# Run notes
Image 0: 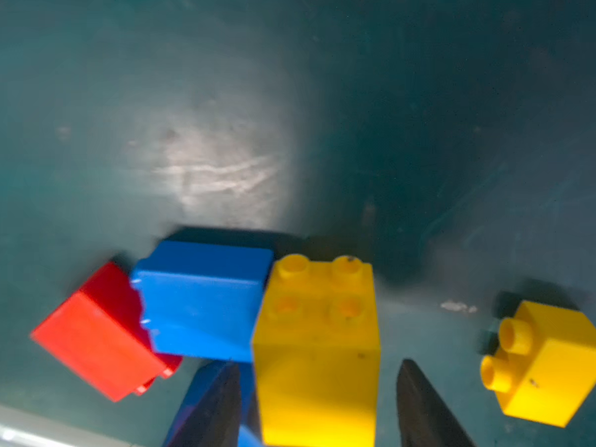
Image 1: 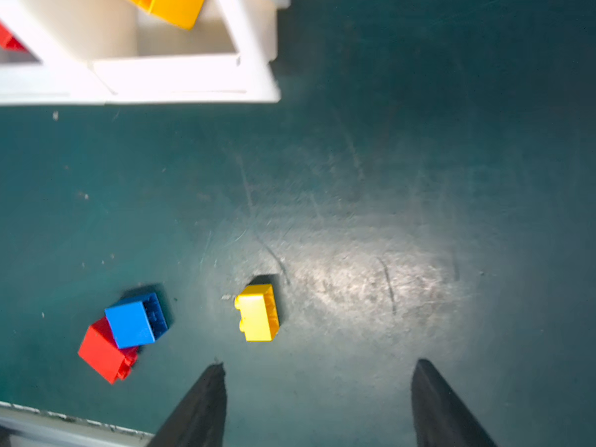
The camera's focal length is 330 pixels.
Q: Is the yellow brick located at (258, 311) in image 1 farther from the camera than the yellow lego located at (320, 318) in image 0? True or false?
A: True.
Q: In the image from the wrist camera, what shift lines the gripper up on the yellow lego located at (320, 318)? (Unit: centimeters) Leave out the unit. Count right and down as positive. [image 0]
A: 0, -2
